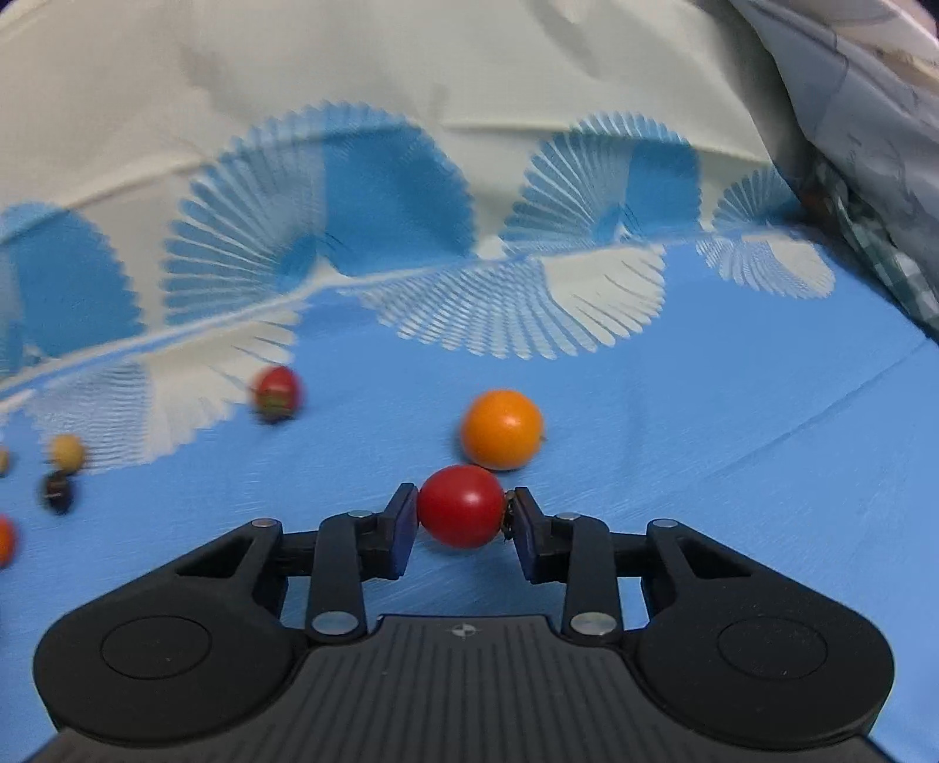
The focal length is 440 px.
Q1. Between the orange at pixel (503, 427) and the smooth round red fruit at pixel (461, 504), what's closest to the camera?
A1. the smooth round red fruit

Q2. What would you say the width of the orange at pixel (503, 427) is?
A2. 3.7 centimeters

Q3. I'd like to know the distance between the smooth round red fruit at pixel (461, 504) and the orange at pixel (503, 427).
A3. 6.1 centimeters

